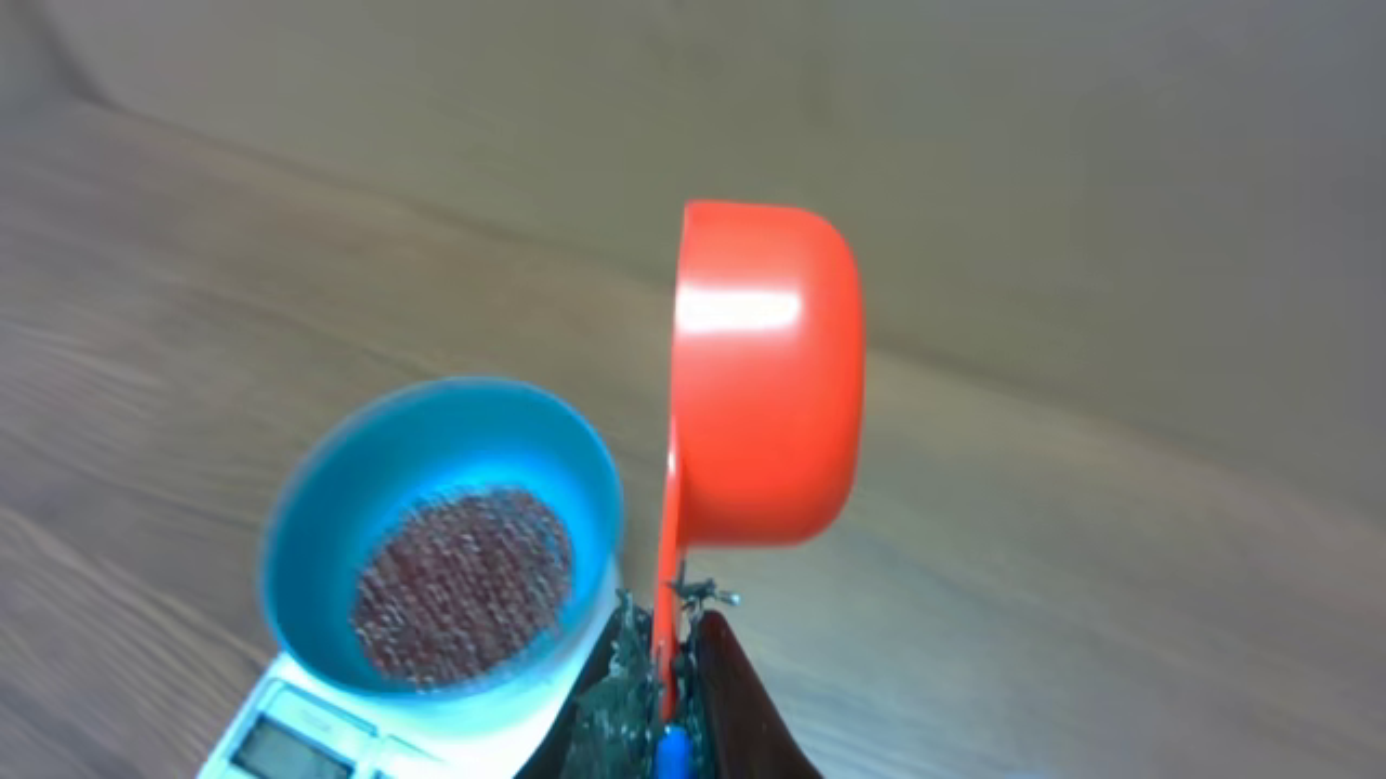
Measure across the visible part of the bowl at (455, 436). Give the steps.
True size: about 16.0 cm
Edge pixels: (441, 379), (441, 695)
Size in the image = 695 - 379 = 316 px
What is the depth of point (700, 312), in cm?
9.7
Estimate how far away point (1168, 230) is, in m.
0.377
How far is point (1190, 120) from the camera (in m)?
0.335
